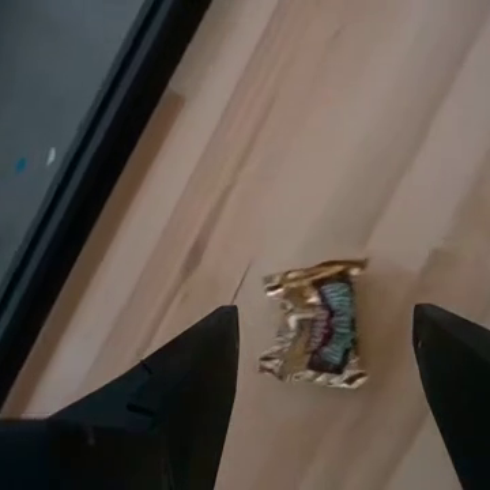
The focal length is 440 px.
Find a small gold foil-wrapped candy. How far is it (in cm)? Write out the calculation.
Location: (312, 355)
Edges: (313, 267), (313, 383)
Size in the image = 383 − 267 = 116 px
Actual size ≈ 4.0 cm
Distance = focal length × actual size / size in the image = 440 × 4.0 / 116 = 15.2 cm
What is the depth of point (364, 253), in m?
0.165
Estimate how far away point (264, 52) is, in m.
0.202
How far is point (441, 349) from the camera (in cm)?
8.9
